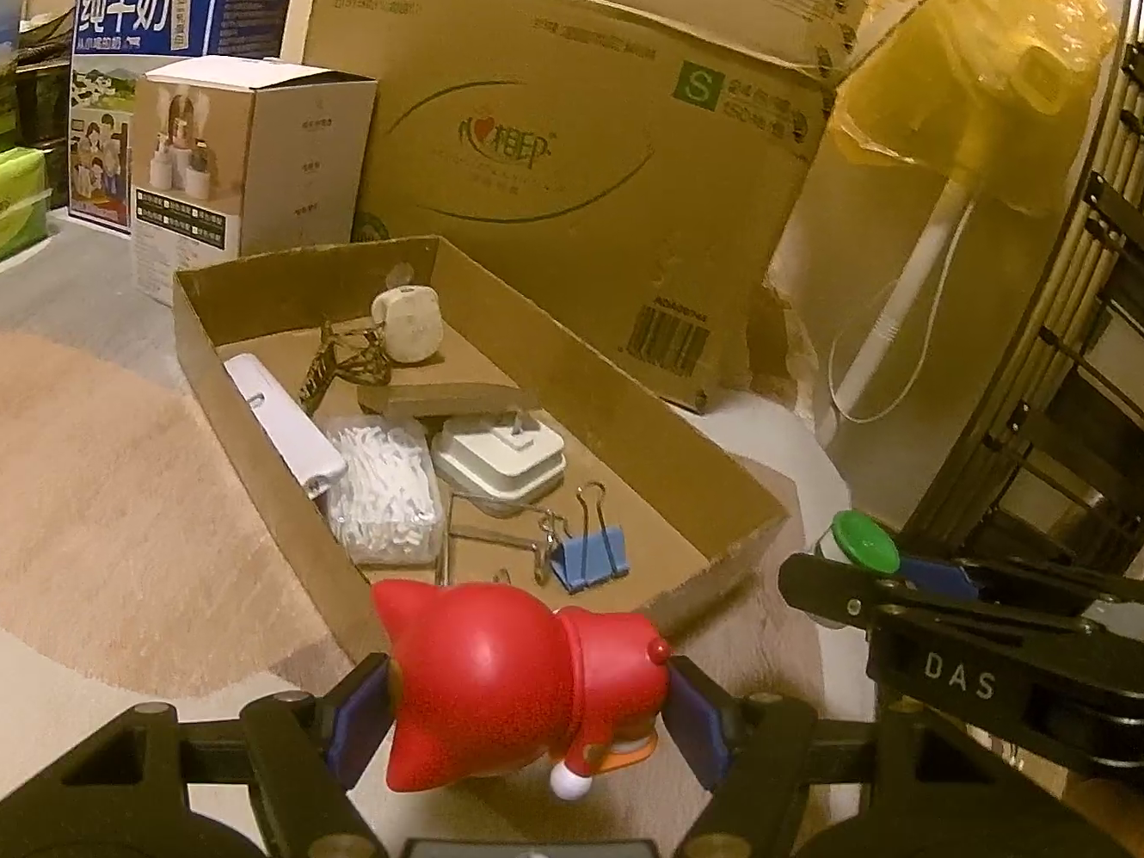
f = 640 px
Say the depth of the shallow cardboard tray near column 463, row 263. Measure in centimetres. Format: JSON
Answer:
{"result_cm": 45.5}
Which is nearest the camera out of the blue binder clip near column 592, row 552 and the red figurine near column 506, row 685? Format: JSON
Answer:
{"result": "red figurine"}
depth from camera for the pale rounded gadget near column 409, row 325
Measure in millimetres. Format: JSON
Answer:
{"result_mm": 416}
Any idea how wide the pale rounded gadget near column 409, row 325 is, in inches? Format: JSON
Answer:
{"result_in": 1.6}
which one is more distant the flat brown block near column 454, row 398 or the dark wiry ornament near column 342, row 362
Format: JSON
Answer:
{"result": "dark wiry ornament"}
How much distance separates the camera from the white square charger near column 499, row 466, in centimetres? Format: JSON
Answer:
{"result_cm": 34.3}
